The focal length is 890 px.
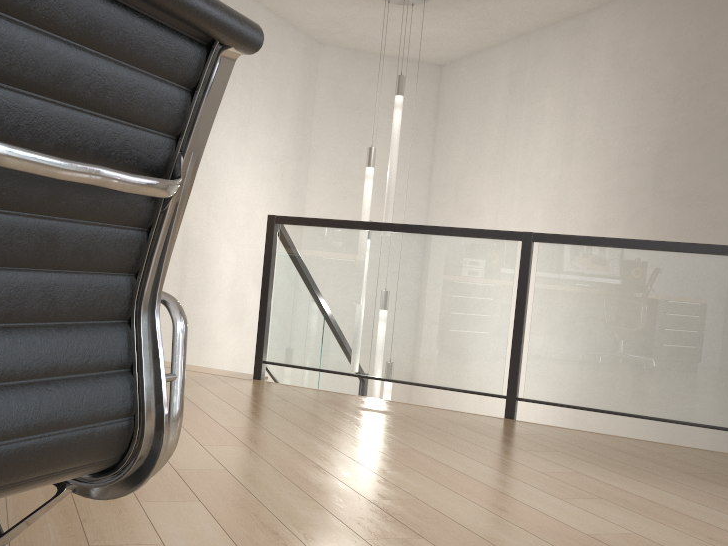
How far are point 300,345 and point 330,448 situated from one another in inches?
70.2

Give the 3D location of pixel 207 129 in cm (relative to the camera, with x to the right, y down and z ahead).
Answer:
(-19, -17, 106)

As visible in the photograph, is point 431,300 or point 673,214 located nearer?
point 431,300

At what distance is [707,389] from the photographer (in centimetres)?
445

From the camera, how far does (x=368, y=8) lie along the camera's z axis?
6.79 metres

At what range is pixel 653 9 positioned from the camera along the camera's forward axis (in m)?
5.85

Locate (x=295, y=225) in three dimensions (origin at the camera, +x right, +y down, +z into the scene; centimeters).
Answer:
(-41, -28, 529)

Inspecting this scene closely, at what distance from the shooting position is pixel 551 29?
22.5 feet

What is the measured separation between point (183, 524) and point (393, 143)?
13.9 feet

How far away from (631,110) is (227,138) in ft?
9.31

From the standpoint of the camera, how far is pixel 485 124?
762cm

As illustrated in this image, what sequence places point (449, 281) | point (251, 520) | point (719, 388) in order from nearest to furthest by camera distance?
1. point (251, 520)
2. point (719, 388)
3. point (449, 281)

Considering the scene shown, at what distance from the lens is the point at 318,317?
5.22m

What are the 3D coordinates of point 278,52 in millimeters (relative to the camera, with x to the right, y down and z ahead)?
(-698, -1792, 7237)

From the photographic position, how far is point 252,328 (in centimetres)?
722

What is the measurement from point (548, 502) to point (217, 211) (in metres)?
4.14

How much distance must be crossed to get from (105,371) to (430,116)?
7.62 meters

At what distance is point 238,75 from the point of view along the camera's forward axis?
263 inches

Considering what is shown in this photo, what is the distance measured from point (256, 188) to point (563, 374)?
328 cm

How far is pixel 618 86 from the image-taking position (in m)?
6.10

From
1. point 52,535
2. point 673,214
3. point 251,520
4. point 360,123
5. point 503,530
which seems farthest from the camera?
point 360,123

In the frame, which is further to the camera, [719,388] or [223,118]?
[223,118]

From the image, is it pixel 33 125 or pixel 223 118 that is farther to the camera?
pixel 223 118
